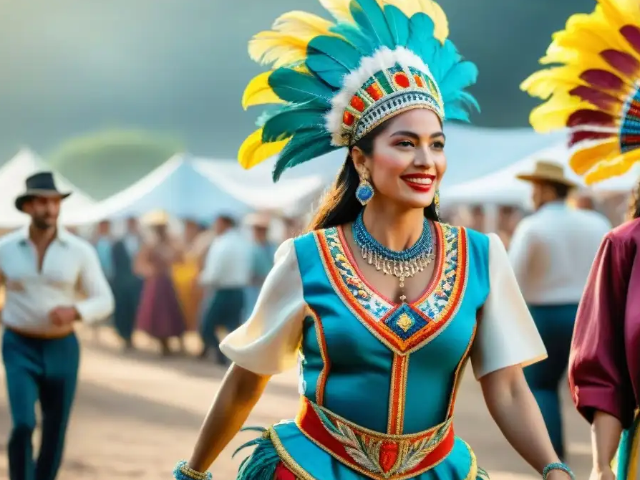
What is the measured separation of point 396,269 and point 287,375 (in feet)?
35.9

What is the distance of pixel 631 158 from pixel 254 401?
155 centimetres

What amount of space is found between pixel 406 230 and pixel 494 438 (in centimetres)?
638

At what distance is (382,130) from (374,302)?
481 millimetres

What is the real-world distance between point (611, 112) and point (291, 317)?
139 cm

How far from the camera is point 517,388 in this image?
2.98 meters

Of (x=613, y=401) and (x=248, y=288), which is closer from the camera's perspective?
(x=613, y=401)

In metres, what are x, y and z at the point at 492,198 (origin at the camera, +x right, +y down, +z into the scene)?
(2.57, -0.61, 16.33)

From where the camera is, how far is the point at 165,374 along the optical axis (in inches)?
537

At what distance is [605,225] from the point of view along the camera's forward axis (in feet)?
24.5

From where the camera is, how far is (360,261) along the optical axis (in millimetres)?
3058

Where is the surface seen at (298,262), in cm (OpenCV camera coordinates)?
(-6, 6, 304)

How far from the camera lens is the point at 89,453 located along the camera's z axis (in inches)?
343

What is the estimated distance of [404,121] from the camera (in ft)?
9.84

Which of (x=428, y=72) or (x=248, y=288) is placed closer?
(x=428, y=72)

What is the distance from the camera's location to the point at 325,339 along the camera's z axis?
9.54 feet

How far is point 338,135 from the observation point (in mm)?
3198

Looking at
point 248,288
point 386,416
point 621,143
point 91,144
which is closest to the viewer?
point 386,416

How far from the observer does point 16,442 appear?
18.8 ft

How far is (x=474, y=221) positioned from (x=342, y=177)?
14.8 metres

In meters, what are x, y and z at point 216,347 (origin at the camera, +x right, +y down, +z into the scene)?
(-1.35, 1.40, 14.28)

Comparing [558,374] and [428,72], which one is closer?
[428,72]

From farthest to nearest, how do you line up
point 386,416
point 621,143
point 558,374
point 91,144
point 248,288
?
1. point 91,144
2. point 248,288
3. point 558,374
4. point 621,143
5. point 386,416
